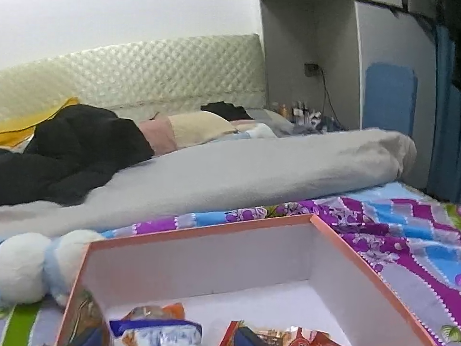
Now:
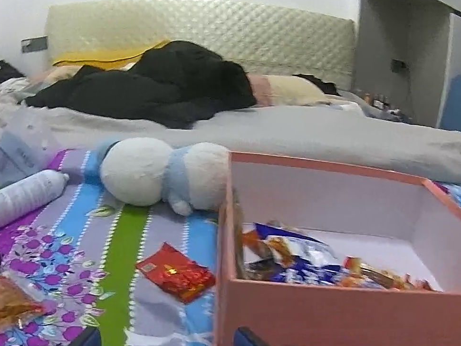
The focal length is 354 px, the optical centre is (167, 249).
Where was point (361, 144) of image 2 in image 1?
[259, 177]
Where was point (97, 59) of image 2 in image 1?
[10, 129]
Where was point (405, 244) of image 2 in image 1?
[304, 286]
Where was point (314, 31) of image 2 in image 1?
[219, 55]
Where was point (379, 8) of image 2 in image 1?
[282, 15]
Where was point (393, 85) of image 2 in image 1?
[309, 90]
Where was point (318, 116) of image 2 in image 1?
[217, 153]
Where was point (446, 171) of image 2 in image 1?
[364, 177]
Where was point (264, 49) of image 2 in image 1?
[172, 84]
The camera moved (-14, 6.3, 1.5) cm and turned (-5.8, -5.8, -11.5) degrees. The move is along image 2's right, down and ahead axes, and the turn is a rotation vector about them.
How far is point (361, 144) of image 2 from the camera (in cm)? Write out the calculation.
Same point in image 1: (259, 177)
Lens distortion: too large to triangulate
Depth ≈ 73.4 cm
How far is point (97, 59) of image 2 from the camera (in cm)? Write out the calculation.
Same point in image 1: (10, 129)
Lens distortion: too large to triangulate
Depth ≈ 165.9 cm
